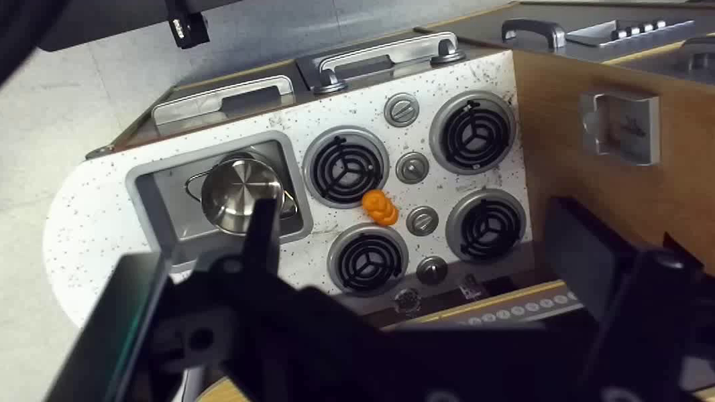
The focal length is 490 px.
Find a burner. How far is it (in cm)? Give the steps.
Pixel: (472, 135)
Opposite edges: (430, 132), (514, 132)
Size in the image = 514 - 430 = 84 px
Physical size ≈ 12.8 cm
Depth = focal length × physical size / size in the image = 490 × 12.8 / 84 = 74.7 cm
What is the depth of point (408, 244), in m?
0.802
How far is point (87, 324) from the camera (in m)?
0.092
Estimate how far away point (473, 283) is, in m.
0.791
